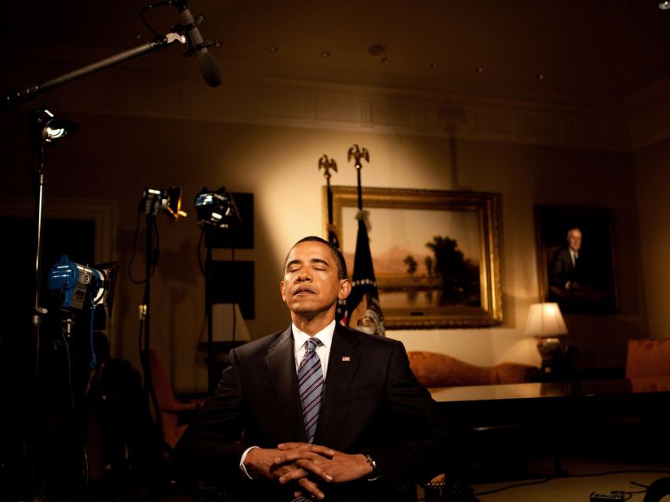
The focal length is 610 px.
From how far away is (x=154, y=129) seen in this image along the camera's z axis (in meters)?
5.70

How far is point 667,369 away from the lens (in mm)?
5191

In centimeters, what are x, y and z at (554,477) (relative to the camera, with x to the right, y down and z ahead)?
(160, 165, 452)

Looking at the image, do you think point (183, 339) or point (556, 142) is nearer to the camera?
point (183, 339)

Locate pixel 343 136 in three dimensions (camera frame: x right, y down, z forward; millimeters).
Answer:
(86, -1168, 6273)

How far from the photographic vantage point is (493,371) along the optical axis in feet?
19.9

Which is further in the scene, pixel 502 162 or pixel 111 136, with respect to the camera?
pixel 502 162

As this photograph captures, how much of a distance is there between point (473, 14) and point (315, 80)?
1705 mm

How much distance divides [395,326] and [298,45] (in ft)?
9.24

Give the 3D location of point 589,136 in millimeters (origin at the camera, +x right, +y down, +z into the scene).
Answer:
(2916, -1322, 7147)

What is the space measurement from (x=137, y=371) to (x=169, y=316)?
21.4 inches

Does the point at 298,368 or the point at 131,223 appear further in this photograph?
the point at 131,223

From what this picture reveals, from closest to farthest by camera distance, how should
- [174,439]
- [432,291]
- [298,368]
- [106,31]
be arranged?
[298,368]
[174,439]
[106,31]
[432,291]

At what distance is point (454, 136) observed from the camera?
664 cm

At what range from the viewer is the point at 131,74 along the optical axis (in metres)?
5.71

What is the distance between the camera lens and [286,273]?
1.77 metres

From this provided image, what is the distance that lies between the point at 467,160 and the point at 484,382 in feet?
7.70

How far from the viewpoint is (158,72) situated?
19.0 ft

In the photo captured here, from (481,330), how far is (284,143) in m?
2.77

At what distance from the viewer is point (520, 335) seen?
6.49 meters

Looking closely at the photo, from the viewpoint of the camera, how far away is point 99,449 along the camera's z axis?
4.11 metres

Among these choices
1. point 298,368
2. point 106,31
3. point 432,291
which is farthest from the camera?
point 432,291

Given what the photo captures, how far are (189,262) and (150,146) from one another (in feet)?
3.80
